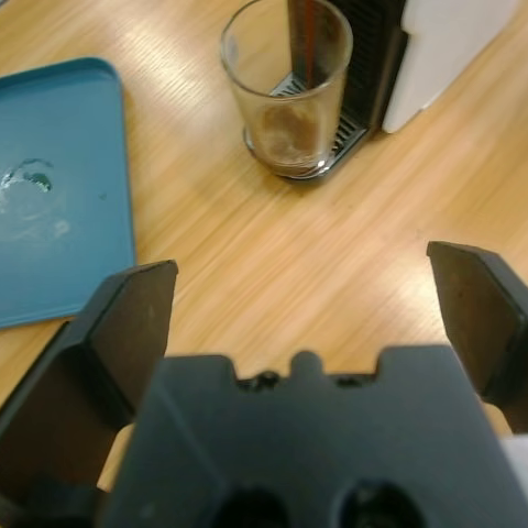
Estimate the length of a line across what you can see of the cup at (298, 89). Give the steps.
True size ≈ 6.4 cm
Edges: (232, 89), (342, 89)
Apparent size = 342 - 232 = 110 px
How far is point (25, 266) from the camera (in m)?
0.269
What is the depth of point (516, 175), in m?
0.275
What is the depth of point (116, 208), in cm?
27.7
